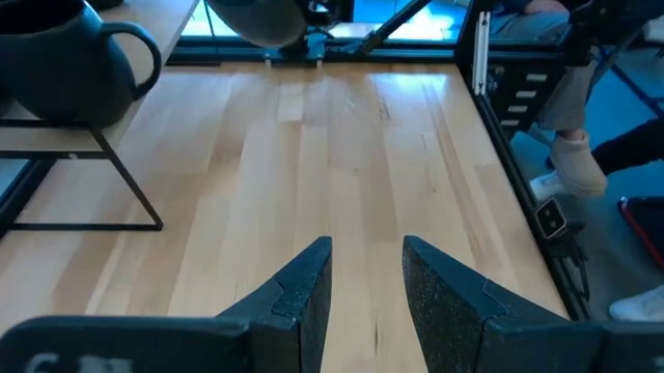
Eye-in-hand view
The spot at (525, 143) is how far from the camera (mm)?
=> 1646 millimeters.
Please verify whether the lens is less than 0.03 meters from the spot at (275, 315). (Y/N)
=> N.
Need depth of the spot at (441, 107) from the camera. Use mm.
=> 641 millimeters.
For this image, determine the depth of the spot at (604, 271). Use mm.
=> 1220 millimeters.
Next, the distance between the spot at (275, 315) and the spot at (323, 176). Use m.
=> 0.467 meters.
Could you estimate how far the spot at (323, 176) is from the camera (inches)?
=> 20.6 inches.
